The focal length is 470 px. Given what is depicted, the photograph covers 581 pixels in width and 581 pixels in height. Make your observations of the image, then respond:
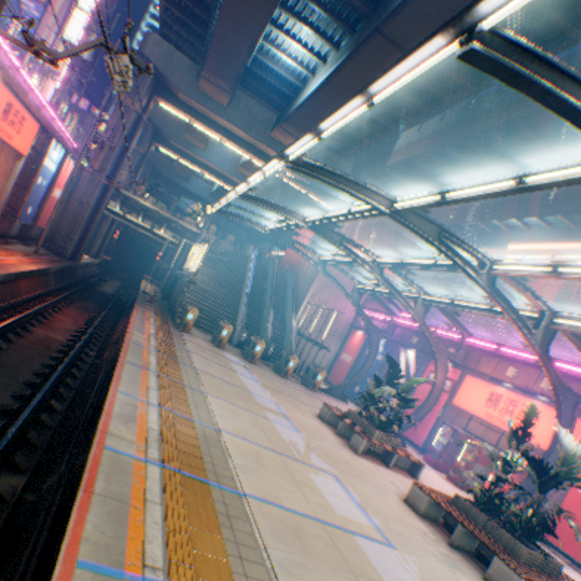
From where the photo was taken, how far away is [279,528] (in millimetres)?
6803

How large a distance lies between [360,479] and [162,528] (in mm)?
7829

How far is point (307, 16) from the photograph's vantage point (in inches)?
905

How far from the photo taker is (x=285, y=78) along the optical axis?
28.5 meters

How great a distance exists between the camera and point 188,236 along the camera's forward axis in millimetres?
37600

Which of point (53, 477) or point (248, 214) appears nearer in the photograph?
point (53, 477)

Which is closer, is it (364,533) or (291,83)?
(364,533)

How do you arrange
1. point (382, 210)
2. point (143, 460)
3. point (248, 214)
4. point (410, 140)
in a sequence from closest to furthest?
point (143, 460), point (382, 210), point (410, 140), point (248, 214)

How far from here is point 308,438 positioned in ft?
45.6

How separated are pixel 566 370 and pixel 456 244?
751cm

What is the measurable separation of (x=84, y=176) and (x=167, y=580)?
3172cm

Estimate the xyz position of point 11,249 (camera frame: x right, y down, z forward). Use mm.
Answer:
(-13445, -1814, 22804)

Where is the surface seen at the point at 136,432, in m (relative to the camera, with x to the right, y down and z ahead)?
(-2.70, 2.51, 7.93)

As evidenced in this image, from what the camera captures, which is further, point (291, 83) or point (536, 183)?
point (291, 83)

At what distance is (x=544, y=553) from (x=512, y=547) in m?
0.65

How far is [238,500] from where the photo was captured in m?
7.16

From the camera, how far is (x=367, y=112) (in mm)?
27974

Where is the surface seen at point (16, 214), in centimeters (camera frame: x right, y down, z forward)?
(-1424, -379, 2492)

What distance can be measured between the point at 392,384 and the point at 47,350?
12.3 m

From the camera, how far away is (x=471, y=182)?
29.9 metres

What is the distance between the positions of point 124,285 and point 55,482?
4186cm

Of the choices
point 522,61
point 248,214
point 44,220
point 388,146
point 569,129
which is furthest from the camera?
point 248,214

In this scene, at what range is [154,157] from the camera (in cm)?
6651
